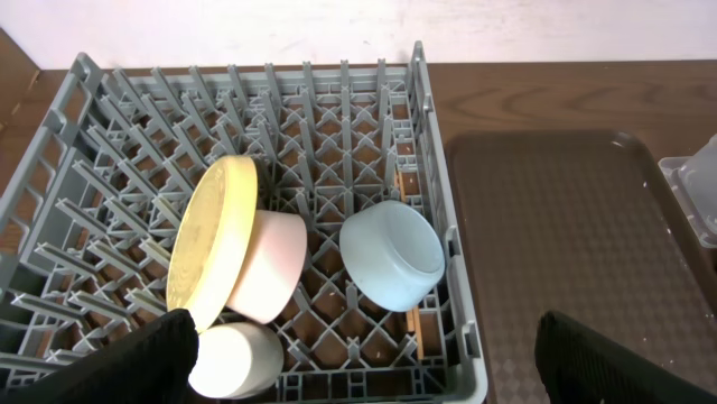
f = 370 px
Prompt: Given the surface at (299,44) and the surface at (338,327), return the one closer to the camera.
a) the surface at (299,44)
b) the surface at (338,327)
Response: b

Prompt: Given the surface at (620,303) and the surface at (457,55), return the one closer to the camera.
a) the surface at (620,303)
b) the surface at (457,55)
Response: a

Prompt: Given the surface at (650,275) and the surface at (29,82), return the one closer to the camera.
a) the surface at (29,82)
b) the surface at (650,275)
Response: b

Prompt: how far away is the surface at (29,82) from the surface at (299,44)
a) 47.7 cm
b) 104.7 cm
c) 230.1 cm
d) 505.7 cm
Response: a

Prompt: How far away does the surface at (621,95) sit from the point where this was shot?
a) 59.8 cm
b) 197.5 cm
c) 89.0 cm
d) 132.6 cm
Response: a

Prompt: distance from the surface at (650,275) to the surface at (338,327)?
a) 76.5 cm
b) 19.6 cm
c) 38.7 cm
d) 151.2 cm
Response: c

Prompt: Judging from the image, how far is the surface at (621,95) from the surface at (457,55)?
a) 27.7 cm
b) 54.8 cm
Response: a

